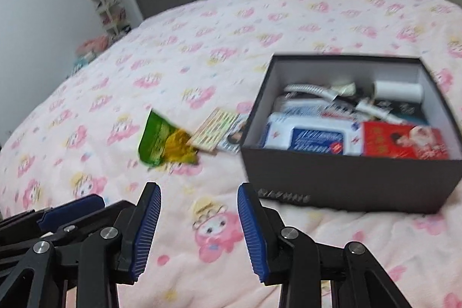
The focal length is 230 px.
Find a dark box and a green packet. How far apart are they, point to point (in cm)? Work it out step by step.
Dark box: at (365, 184), depth ≈ 21.0 cm
Green packet: at (160, 134), depth ≈ 46.2 cm
Offset across the image ≈ 26.8 cm
Depth offset = 46.2 − 21.0 = 25.2 cm
Distance = √(offset across the image² + depth offset²) = √(26.8² + 25.2²) = 36.8 cm
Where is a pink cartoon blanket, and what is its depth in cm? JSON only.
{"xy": [198, 304], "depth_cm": 22.4}
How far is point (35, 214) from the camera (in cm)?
14.4
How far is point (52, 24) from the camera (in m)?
1.909
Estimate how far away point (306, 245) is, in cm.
6.9
